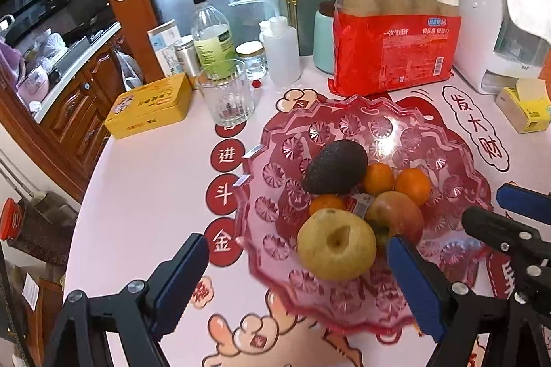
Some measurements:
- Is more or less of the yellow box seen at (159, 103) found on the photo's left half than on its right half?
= more
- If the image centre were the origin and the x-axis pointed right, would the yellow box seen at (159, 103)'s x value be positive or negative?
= negative
